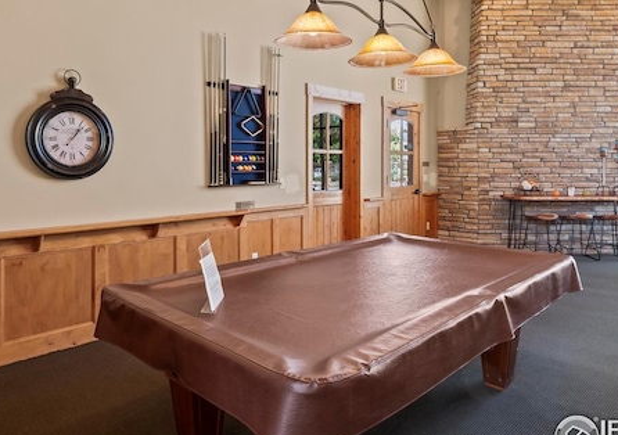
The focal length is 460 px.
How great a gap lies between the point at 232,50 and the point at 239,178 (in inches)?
46.4

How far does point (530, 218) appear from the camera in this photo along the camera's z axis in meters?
6.58

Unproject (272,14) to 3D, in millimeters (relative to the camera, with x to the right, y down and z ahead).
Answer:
(-372, -2040, 4489)

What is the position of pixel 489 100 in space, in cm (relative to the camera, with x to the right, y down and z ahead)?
(259, -170, 673)

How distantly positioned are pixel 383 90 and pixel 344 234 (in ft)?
6.51

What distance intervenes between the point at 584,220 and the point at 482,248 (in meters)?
4.56

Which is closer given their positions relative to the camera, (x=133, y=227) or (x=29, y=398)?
(x=29, y=398)

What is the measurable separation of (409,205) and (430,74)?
3579 millimetres

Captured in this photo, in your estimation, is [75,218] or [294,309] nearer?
[294,309]

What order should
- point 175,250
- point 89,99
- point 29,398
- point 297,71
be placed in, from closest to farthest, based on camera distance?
point 29,398 < point 89,99 < point 175,250 < point 297,71

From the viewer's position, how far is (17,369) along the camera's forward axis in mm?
2899

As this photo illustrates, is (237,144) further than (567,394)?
Yes

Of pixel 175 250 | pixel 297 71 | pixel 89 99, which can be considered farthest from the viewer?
pixel 297 71

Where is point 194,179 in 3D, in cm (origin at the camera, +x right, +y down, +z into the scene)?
(-100, -34, 394)

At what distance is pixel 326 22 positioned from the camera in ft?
8.07

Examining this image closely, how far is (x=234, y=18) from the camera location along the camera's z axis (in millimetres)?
4144

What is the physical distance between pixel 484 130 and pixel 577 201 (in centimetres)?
158

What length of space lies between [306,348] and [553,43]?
695cm

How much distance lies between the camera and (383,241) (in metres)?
3.24

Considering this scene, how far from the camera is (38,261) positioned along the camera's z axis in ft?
10.0

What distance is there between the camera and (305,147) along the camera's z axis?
500cm

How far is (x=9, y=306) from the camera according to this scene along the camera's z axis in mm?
2945

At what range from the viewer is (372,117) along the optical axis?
5.91 meters
